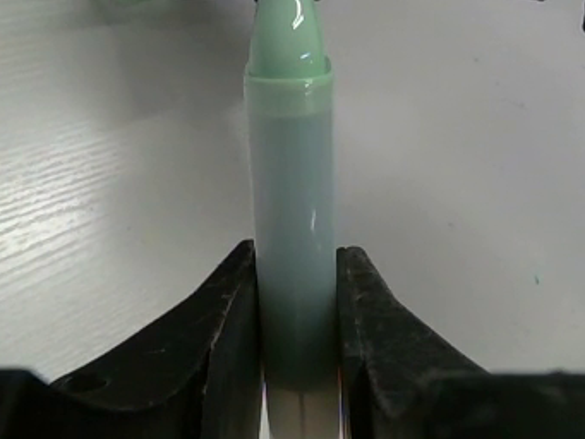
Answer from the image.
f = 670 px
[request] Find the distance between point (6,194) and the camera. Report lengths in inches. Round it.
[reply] 11
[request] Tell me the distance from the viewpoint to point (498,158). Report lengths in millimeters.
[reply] 415
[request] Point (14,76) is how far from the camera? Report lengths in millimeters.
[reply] 296
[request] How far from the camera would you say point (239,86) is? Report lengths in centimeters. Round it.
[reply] 35
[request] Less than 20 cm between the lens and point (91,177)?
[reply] No.
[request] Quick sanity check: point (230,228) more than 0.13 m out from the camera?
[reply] Yes.
